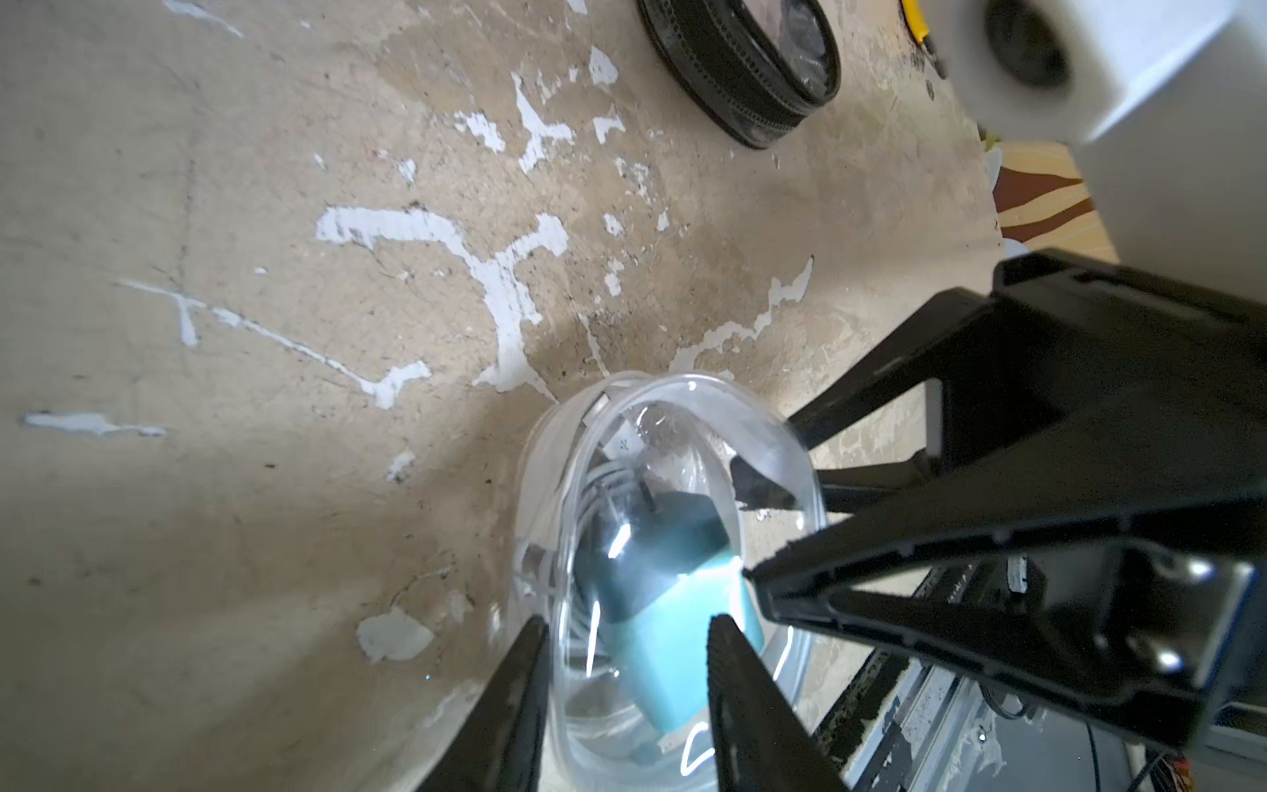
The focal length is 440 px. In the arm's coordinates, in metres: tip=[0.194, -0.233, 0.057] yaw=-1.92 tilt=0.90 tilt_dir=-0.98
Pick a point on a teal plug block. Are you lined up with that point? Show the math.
Teal plug block: at (675, 618)
Spot straight below the gripper: (586, 623)
Offset right in the image ≈ 0.018 m
Offset up in the image ≈ 0.000 m
Image right, in the arm's axes = (cos(yaw), sin(yaw)) = (cos(-1.92), sin(-1.92)) = (-0.342, -0.940)
Image up, in the arm's axes = (-sin(yaw), cos(yaw)) = (0.940, -0.342)
Move = offset right × image right + offset up × image up = 0.018 × (-0.342, -0.940) + 0.000 × (0.940, -0.342) = (-0.006, -0.017) m
Goal = tip + move = (0.194, -0.233) + (-0.006, -0.017) = (0.188, -0.250) m
Length of the move = √((-0.006)² + (-0.017)²) = 0.018 m
Lined up (within 0.02 m)? 0.018 < 0.02, so yes
